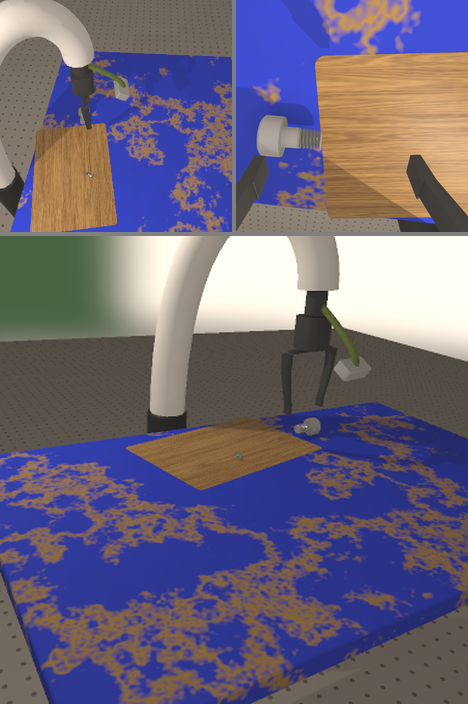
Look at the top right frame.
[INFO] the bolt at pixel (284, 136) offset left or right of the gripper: Left by 48 millimeters
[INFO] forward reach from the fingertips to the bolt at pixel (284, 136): 47 millimeters
